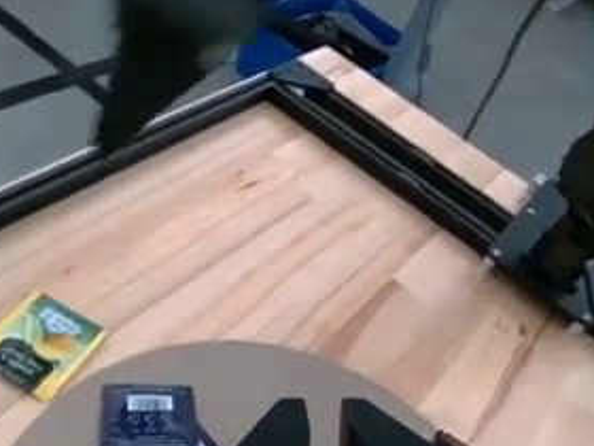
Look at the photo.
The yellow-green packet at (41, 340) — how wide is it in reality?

~2.5 inches

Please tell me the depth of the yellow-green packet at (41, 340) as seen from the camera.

~19.2 inches

